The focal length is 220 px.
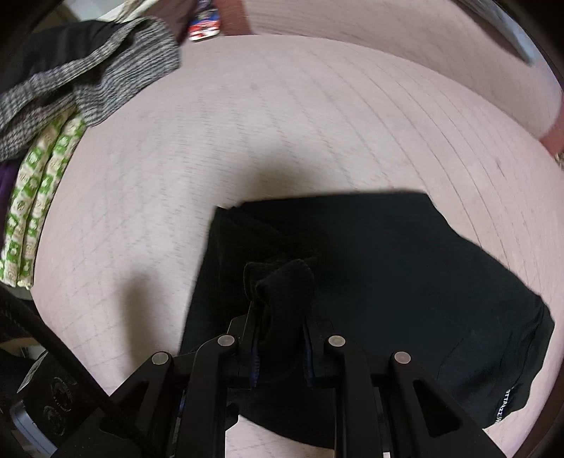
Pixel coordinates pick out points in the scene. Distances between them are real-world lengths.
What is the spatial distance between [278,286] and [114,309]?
0.713 feet

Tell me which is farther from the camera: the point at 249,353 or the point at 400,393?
the point at 249,353

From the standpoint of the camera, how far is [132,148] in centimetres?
23.4

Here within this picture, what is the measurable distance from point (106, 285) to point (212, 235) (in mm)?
159

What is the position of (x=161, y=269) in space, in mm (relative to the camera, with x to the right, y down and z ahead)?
(-113, 29, 188)

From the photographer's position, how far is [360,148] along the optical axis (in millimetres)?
183

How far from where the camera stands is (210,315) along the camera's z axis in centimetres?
16.0

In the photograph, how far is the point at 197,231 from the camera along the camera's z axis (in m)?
0.19

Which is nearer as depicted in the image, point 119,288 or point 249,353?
point 249,353

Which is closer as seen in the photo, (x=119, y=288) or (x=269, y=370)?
(x=269, y=370)

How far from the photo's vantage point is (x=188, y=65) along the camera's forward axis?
266mm

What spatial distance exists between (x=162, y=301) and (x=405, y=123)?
1.012 ft

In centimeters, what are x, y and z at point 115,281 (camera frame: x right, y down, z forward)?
(-18.6, 4.7, 19.4)

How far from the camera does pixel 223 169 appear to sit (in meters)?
0.20

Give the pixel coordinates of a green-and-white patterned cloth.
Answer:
(38, 186)

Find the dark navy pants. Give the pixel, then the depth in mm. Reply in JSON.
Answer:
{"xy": [405, 267], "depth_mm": 146}

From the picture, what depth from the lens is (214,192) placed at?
195 millimetres

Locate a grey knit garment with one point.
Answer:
(105,73)

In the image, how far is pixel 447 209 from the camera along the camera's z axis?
15.8 centimetres

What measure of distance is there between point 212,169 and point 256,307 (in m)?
0.15

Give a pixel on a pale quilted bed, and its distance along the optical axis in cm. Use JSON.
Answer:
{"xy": [317, 116], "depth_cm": 19.7}
